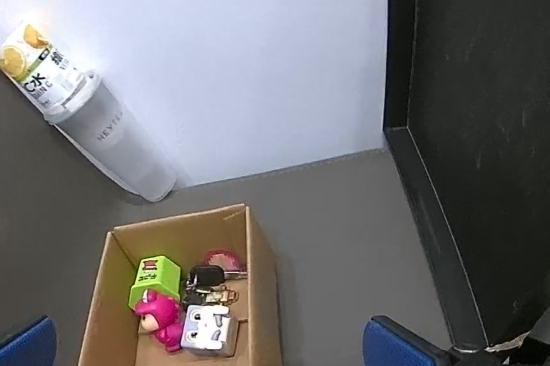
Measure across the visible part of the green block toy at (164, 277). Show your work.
Actual span ~ 5.4 cm
Edge pixels: (133, 283), (182, 274)
Span in pixels = sqrt((182 - 133)**2 + (283 - 274)**2) = 50 px
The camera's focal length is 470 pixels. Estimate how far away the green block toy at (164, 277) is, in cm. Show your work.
Distance from the camera = focal length * actual span / span in pixels = 470 * 5.4 / 50 = 50.8 cm
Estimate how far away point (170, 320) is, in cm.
44.6
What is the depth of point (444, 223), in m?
0.47
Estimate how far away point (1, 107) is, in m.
0.49
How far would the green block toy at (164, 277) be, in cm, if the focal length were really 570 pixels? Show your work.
Distance from the camera = focal length * actual span / span in pixels = 570 * 5.4 / 50 = 61.6 cm
